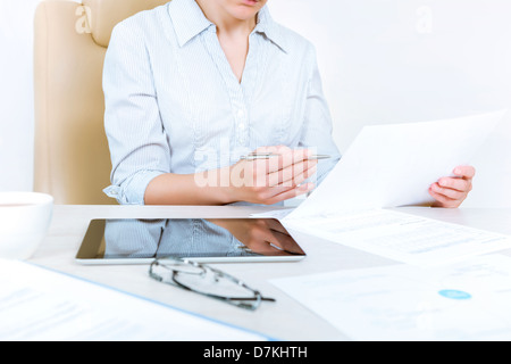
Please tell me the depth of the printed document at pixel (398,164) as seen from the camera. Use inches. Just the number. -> 41
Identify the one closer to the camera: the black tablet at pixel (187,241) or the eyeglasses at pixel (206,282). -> eyeglasses
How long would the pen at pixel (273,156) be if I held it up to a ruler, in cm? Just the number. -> 12
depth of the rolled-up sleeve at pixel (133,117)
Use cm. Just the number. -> 127
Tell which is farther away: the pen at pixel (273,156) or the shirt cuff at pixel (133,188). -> shirt cuff
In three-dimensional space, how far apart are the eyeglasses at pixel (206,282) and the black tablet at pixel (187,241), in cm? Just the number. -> 13
